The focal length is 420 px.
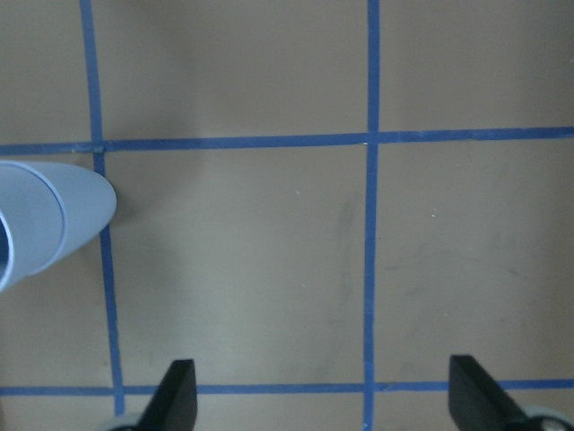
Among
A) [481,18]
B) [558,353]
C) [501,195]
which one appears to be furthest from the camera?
[558,353]

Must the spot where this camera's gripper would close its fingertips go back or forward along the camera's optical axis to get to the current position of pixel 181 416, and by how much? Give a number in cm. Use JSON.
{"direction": "back", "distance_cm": 3.4}

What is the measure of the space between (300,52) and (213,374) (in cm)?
30.8

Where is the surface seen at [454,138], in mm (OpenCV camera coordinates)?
(144, -67, 362)

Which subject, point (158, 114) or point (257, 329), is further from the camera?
point (257, 329)

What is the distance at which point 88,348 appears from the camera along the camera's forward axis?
1.325 feet

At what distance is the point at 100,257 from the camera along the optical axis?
38.8 cm

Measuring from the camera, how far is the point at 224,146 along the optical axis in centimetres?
36.8

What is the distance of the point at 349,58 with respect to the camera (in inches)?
13.90

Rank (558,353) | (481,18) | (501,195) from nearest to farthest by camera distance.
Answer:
(481,18) < (501,195) < (558,353)

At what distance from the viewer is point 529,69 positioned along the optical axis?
0.351 m

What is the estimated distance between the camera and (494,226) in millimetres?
374

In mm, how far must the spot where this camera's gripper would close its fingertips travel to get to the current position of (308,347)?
248

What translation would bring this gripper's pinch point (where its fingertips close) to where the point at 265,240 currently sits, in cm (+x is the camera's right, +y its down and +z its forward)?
(-3.4, -3.5, 22.1)

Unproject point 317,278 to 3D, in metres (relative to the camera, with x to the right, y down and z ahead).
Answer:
(0.026, 0.059, 0.386)

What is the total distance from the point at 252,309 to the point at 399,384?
0.525ft

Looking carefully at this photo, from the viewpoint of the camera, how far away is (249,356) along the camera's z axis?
0.401 m

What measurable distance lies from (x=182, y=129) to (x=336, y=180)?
5.62 inches

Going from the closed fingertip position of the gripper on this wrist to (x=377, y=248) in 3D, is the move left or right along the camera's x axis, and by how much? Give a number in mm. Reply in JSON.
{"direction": "right", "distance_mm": 69}

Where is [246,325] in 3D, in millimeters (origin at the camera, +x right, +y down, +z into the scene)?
(-40, 104, 396)

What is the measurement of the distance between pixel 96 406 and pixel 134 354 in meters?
0.071

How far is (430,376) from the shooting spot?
40.0cm

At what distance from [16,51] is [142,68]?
0.362ft

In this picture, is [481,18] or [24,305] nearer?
[481,18]

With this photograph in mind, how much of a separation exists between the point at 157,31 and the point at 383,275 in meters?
0.291

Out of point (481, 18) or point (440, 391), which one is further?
point (440, 391)

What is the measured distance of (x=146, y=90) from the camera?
0.361 meters
